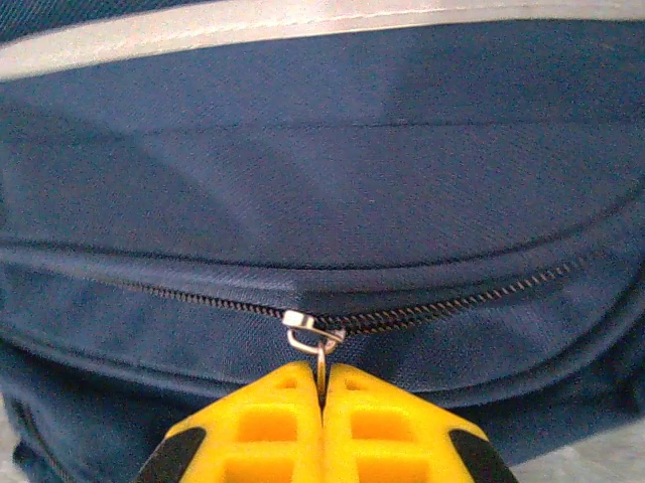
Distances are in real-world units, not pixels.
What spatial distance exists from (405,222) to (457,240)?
0.041 feet

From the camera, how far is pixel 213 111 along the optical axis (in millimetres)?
105

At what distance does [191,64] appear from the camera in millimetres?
104

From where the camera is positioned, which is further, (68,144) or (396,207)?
(68,144)

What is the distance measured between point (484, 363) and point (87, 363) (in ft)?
0.387

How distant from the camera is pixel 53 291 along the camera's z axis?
0.407ft

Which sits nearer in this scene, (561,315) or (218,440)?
(218,440)

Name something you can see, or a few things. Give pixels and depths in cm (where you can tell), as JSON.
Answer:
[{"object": "zipper slider", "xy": [302, 323], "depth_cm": 9.3}, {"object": "zipper track", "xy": [476, 298]}]

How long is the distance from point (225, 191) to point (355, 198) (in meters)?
0.034

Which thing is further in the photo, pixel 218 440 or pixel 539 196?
pixel 539 196

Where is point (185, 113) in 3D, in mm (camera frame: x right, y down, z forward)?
(-38, -34, 107)

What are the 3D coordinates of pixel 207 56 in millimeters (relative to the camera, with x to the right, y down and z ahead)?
(-31, -48, 103)

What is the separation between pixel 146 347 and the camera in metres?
0.116

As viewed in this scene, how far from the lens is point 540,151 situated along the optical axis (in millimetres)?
95

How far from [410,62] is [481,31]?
18 millimetres

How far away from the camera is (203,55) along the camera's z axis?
103 mm

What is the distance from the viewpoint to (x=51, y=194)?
11.5 centimetres

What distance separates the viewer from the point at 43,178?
117mm
